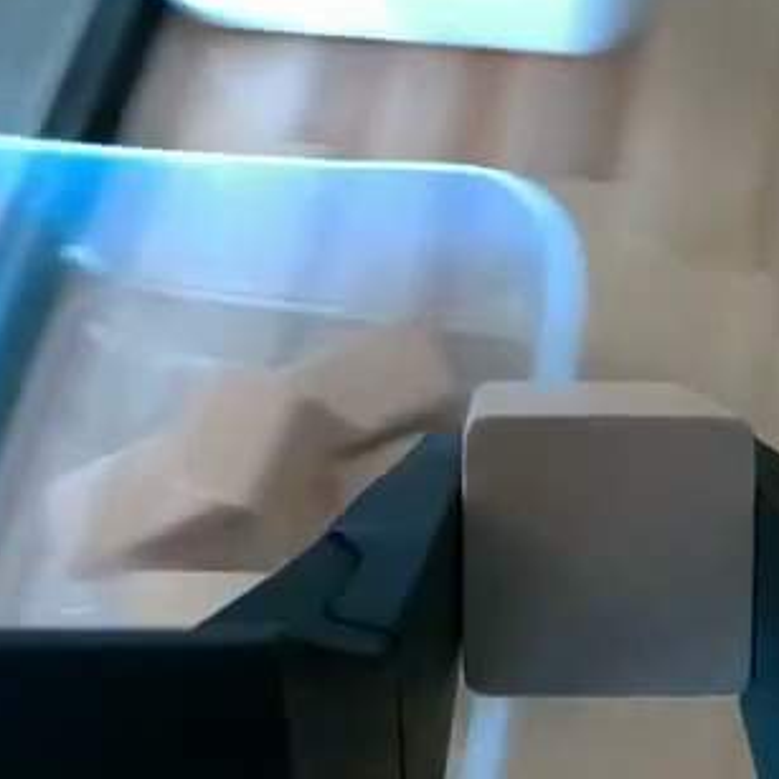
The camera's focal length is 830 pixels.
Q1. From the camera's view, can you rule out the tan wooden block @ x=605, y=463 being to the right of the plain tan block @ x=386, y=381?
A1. No

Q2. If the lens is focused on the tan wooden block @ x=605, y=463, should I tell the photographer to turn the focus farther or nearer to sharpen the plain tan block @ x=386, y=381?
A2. Farther

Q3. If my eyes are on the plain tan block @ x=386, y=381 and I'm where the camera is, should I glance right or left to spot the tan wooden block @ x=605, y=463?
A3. Right

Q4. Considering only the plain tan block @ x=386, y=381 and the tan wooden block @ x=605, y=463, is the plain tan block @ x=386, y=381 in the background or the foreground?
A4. The background

